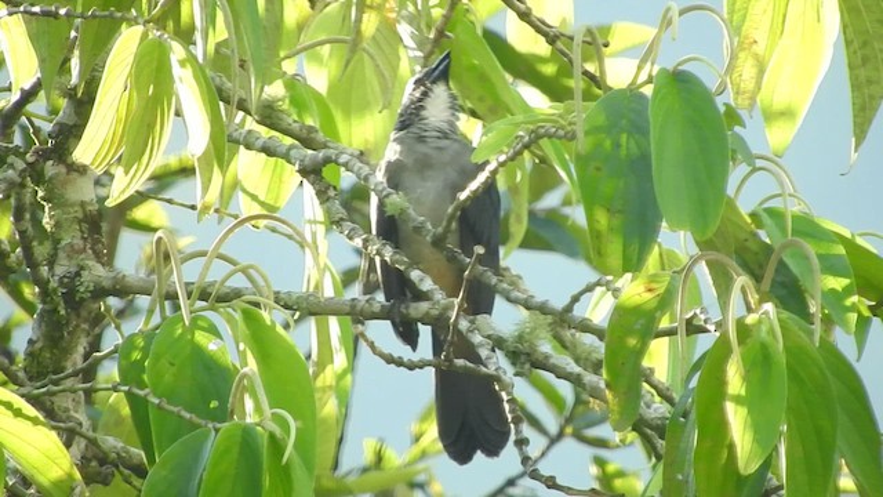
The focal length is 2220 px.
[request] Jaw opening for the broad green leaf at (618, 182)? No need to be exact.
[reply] 4 cm
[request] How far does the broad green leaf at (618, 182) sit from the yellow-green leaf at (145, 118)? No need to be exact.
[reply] 25 cm
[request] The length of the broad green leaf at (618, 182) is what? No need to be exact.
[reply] 10 cm
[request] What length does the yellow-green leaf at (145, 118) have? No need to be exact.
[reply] 9 cm
